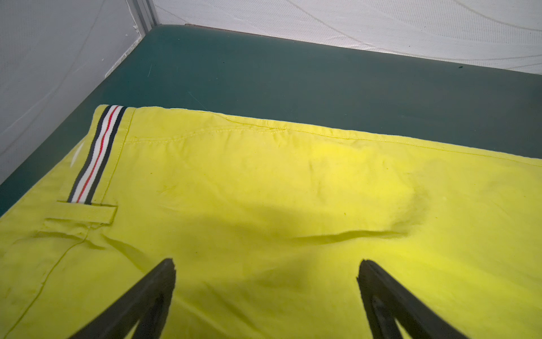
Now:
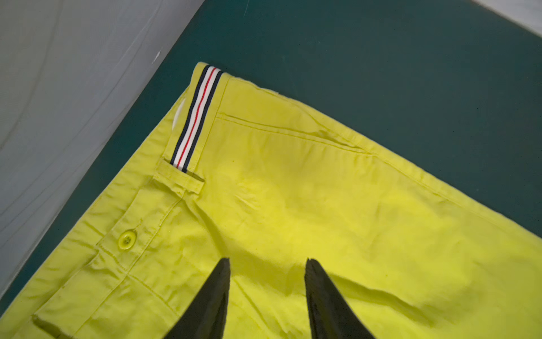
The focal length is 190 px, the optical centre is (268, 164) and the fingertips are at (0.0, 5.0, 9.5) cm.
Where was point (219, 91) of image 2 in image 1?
[126, 119]
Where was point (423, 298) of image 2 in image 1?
[387, 220]
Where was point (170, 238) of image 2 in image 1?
[62, 294]
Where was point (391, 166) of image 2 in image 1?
[304, 132]
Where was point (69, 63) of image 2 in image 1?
out of view
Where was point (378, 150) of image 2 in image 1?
[290, 125]
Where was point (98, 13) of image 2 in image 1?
out of view
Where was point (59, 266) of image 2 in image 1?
out of view
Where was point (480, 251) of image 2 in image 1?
[403, 163]
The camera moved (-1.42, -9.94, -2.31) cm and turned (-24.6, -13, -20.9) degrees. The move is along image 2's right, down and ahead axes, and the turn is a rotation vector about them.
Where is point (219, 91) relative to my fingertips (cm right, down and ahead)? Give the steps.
Same point in image 1: (126, 119)
Lens distortion: small
Corrected for the turn = (126, 119) rotated by (24.6, 13, 20.9) degrees = (199, -20)
Shift in y = -20 - 91 = -111 px
Pixels from centre = -20 - 164 = -184 px
Depth = (focal length * move down - pixels from centre * move ahead) / shift = (190 * (-9.94) - (-184) * (-2.31)) / (-111) = (-1888.6 - 425.04) / (-111) = -2313.64 / (-111) = 20.8 cm
Right of the camera ≈ -5.3 cm
Down from the camera ≈ -7.5 cm
Offset = (right, down, depth) - fingertips = (-5.3, -7.5, 20.8) - (0.0, 5.0, 9.5) = (-5.3, -12.5, 11.3) cm
Between the fingers? no
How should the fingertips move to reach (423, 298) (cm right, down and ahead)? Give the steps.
Same point in image 1: (387, 220)
Lens distortion: small
Corrected for the turn = (387, 220) rotated by (24.6, 13, 20.9) degrees = (426, 191)
Shift in y = 191 - 298 = -107 px
Pixels from centre = 191 - 164 = 27 px
Depth = (focal length * move down - pixels from centre * move ahead) / shift = (190 * (-9.94) - 27 * (-2.31)) / (-107) = (-1888.6 - (-62.37)) / (-107) = -1826.23 / (-107) = 17.1 cm
Right of the camera ≈ 13.9 cm
Down from the camera ≈ 11.3 cm
Offset = (right, down, depth) - fingertips = (13.9, 11.3, 17.1) - (0.0, 5.0, 9.5) = (13.9, 6.3, 7.6) cm
Between the fingers? no
